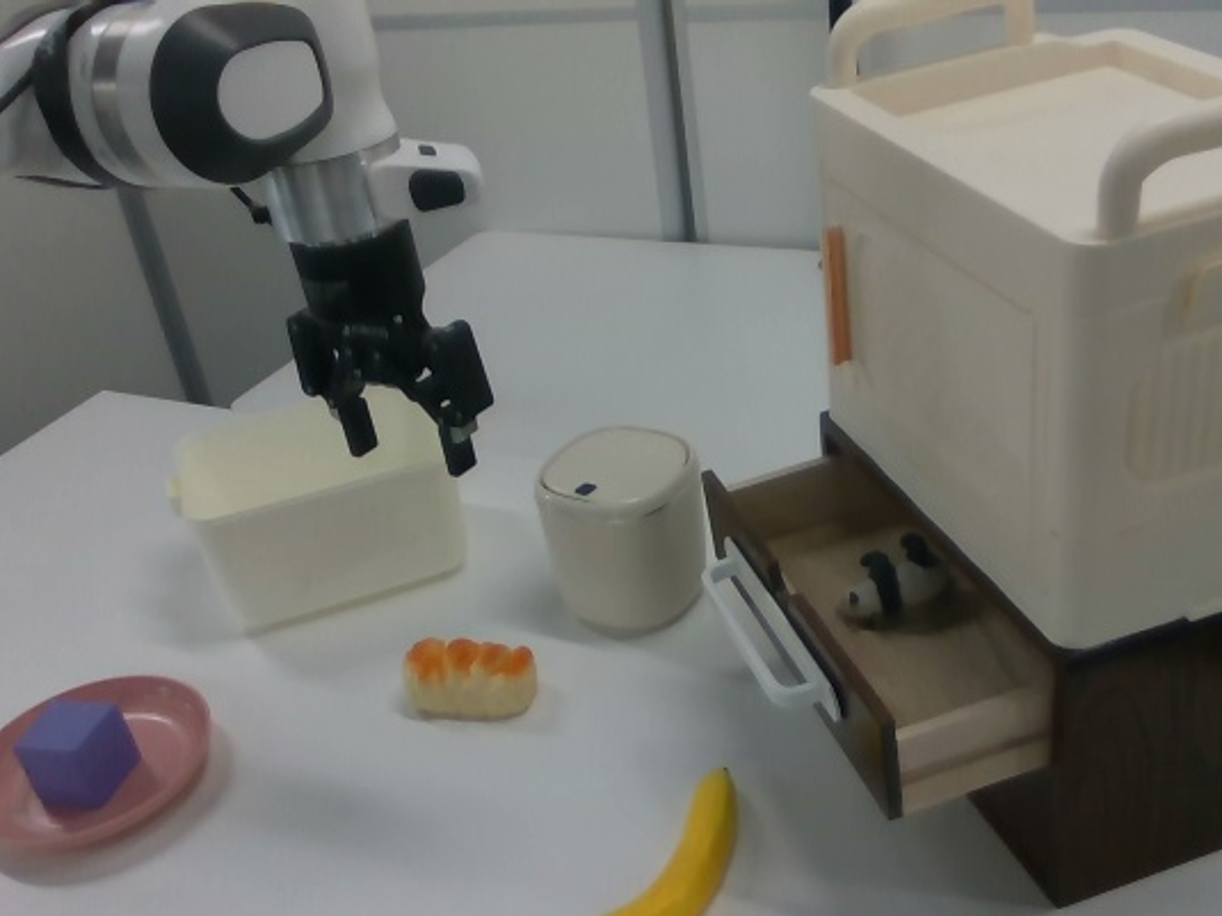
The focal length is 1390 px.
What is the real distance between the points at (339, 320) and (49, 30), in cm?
22.0
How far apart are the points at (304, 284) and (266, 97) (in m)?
0.15
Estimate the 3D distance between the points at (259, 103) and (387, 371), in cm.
20.3
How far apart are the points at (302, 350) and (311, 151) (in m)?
0.17
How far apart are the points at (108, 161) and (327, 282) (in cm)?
14.5
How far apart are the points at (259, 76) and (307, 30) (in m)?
0.05
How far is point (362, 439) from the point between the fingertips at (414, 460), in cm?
4.5
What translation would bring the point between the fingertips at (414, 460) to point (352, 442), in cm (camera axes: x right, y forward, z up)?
-4.4, 1.0, 1.3
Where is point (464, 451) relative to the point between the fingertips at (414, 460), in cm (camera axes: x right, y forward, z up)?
4.0, -4.3, 0.3
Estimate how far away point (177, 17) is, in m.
0.70
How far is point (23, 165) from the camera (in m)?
0.76
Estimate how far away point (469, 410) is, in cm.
86.9
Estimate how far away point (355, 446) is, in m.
0.95
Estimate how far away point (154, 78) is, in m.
0.69
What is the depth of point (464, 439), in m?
0.90
